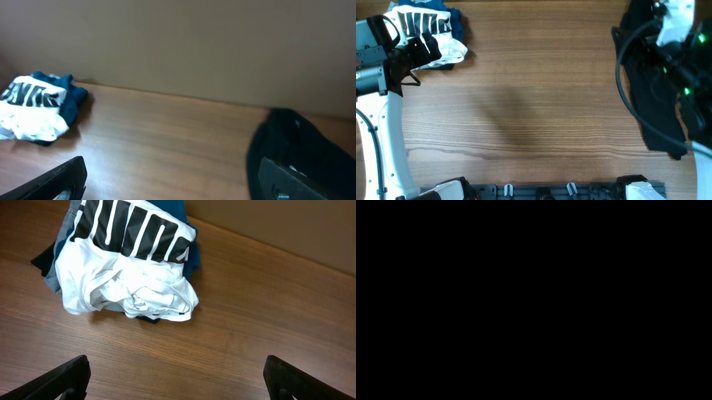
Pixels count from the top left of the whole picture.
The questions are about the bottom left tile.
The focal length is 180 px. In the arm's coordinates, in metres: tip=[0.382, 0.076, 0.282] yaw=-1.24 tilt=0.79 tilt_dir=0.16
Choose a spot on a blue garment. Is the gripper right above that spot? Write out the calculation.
Blue garment: at (191, 255)
Spot straight below the gripper: (153, 361)
Offset right in the picture ≈ 0.061 m
Offset up in the picture ≈ 0.202 m
Picture right, in the arm's axes = (cos(yaw), sin(yaw)) = (cos(-1.24), sin(-1.24)) = (0.325, -0.946)
Picture up, in the arm's axes = (-sin(yaw), cos(yaw)) = (0.946, 0.325)
Move = offset right × picture right + offset up × picture up = 0.061 × (0.325, -0.946) + 0.202 × (0.946, 0.325) = (0.211, 0.008) m
Target = tip + move = (0.382, 0.076) + (0.211, 0.008) = (0.593, 0.084) m
Length of the move = √(0.211² + 0.008²) = 0.211 m
Lined up (within 0.02 m)? 0.211 ≥ 0.02, so no
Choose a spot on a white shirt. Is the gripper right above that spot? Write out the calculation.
White shirt: at (128, 283)
Spot straight below the gripper: (153, 361)
Offset right in the picture ≈ -0.052 m
Offset up in the picture ≈ 0.123 m
Picture right, in the arm's axes = (cos(yaw), sin(yaw)) = (cos(-1.24), sin(-1.24)) = (0.325, -0.946)
Picture up, in the arm's axes = (-sin(yaw), cos(yaw)) = (0.946, 0.325)
Move = offset right × picture right + offset up × picture up = -0.052 × (0.325, -0.946) + 0.123 × (0.946, 0.325) = (0.099, 0.089) m
Target = tip + move = (0.382, 0.076) + (0.099, 0.089) = (0.481, 0.165) m
Length of the move = √(0.099² + 0.089²) = 0.133 m
Lined up (within 0.02 m)? 0.133 ≥ 0.02, so no
